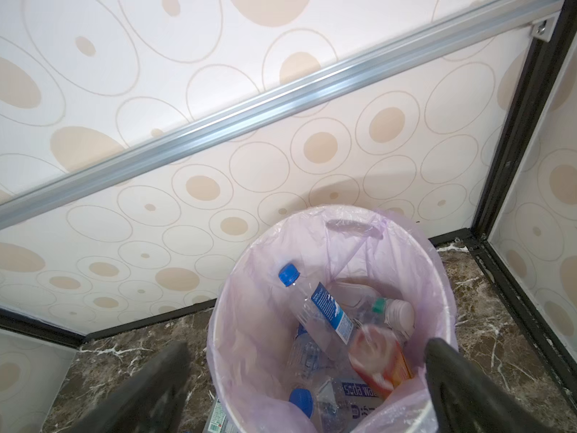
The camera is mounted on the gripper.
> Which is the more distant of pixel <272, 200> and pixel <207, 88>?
pixel <272, 200>
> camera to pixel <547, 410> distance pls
0.344 meters
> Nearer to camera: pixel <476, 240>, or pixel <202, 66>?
pixel <202, 66>
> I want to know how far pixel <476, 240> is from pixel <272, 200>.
0.498 meters
